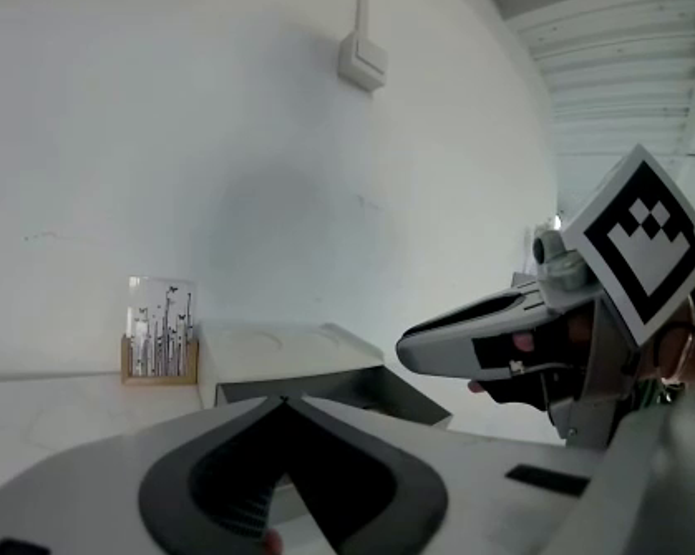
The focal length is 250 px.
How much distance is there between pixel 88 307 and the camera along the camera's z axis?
0.21 meters

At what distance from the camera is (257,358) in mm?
276

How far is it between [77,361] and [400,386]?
0.45m

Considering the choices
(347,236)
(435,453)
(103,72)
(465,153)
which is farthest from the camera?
(465,153)

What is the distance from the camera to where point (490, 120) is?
31.30 inches

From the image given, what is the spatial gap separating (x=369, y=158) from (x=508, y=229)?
0.80 meters

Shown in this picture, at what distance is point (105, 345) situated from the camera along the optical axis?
227 mm

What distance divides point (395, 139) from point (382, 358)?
0.43m

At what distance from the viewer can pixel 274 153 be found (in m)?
0.34

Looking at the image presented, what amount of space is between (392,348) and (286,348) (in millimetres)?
341

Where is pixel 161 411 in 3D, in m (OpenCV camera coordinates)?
(-0.204, 0.159, 0.214)

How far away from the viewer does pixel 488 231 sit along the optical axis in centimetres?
84.2

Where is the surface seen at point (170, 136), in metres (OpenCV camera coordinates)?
(-0.221, -0.189, 0.246)

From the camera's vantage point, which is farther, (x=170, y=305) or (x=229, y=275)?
(x=229, y=275)

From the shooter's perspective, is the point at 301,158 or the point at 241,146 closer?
the point at 241,146

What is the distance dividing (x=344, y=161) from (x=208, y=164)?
235mm

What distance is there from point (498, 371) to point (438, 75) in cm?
76.0

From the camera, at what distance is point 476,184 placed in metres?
0.75

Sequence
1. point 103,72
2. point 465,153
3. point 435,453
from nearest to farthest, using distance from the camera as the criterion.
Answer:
point 435,453, point 103,72, point 465,153

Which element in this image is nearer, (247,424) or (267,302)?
(247,424)

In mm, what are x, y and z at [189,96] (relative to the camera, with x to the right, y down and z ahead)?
(-199, -251, 249)

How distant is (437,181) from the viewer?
607 millimetres

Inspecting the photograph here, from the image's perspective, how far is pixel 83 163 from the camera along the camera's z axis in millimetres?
181
